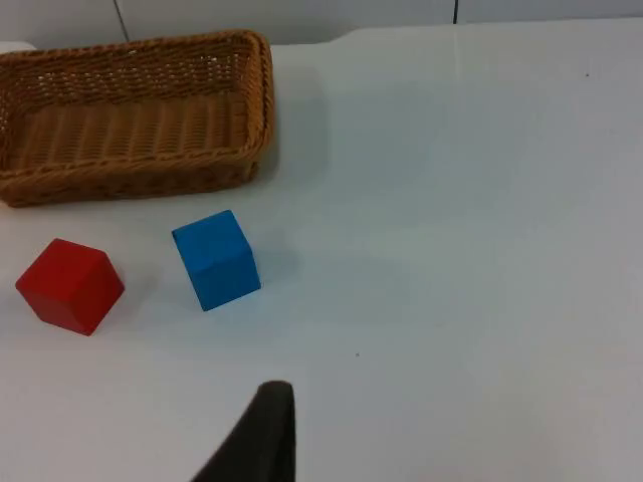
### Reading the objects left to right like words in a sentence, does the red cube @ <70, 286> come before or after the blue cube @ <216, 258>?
before

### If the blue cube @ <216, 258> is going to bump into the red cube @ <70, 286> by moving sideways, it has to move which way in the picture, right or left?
left

